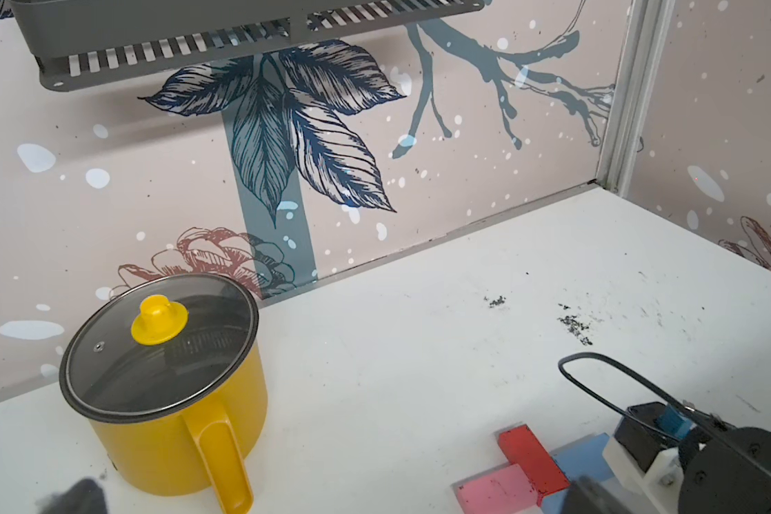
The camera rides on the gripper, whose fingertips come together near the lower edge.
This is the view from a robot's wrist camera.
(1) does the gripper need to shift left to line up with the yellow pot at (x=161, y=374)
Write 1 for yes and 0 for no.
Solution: 1
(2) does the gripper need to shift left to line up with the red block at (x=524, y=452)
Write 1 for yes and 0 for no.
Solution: 0
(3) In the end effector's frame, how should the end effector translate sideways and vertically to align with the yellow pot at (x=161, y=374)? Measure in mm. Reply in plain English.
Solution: Aligning the claw with the yellow pot at (x=161, y=374) in the tool frame takes 137 mm to the left and 177 mm down.
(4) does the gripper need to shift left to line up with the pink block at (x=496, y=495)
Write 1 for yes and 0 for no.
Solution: 0
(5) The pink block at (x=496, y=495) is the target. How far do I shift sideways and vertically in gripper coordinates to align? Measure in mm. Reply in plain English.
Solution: The alignment correction needed for the pink block at (x=496, y=495) in the gripper's own frame is 139 mm to the right and 269 mm down.
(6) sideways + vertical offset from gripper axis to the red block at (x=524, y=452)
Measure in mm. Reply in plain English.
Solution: To line the gripper up with the red block at (x=524, y=452) in its own frame, it should move 173 mm to the right and 262 mm down.
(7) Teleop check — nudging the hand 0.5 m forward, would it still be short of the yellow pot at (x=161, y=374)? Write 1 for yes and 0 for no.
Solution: 0
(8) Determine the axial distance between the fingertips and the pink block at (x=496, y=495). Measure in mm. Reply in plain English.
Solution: Counting only the direction the gripper points, the pink block at (x=496, y=495) is ahead of the jaw tips by 192 mm.
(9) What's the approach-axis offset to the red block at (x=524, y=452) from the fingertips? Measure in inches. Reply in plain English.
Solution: Depth-wise, along the approach, the red block at (x=524, y=452) lies in front of the fingers by 8.9 in.
